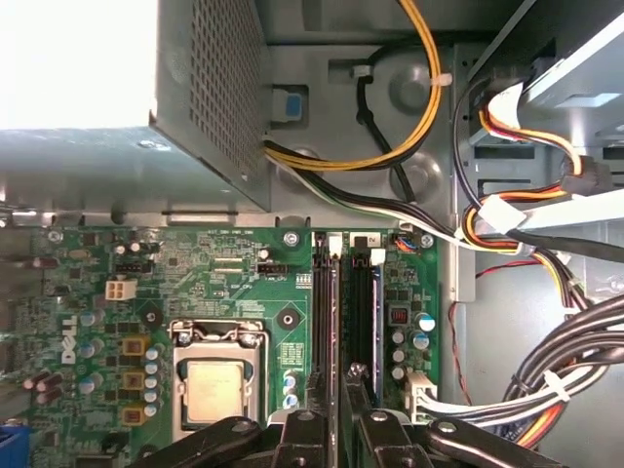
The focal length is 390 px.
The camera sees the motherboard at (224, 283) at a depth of 0.210 metres.
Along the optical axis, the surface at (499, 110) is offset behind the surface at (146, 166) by 0.049 metres.
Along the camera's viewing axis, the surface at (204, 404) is 0.202 metres out.
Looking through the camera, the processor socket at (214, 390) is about 0.202 metres away.
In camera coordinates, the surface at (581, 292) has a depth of 0.166 metres.
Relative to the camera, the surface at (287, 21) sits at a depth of 0.203 metres.
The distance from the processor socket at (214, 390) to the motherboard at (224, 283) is 0.056 metres.
